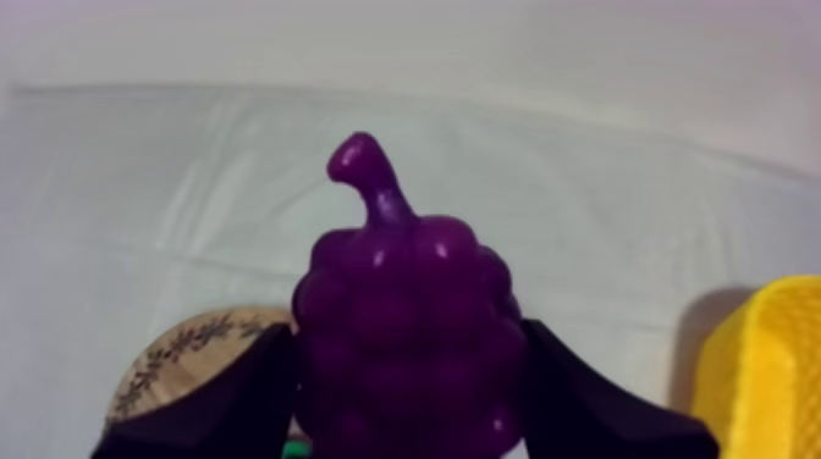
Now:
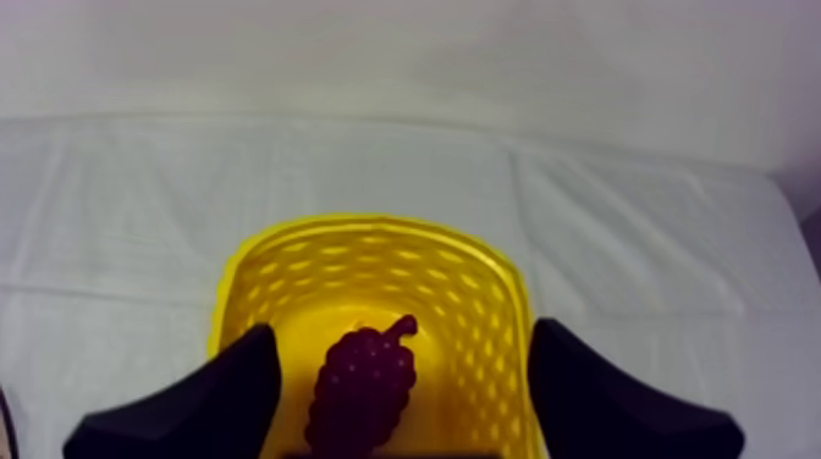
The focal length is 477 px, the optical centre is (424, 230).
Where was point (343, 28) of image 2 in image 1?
[757, 90]
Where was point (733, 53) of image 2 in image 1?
out of view
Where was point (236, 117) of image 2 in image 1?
[640, 144]
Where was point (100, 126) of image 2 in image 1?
[496, 127]
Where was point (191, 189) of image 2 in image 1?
[616, 215]
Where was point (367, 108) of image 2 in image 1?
[744, 154]
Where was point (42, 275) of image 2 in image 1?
hidden
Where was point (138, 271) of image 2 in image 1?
[578, 294]
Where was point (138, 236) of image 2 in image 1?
[573, 257]
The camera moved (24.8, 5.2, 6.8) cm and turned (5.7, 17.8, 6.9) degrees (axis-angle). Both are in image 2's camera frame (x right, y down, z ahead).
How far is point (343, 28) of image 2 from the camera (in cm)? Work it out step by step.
Same point in image 1: (757, 90)
Lens distortion: too large to triangulate
Depth by eye ≈ 38.5 cm
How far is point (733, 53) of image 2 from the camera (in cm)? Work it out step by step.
Same point in image 1: out of view, so can't triangulate
Depth by eye ≈ 41.0 cm
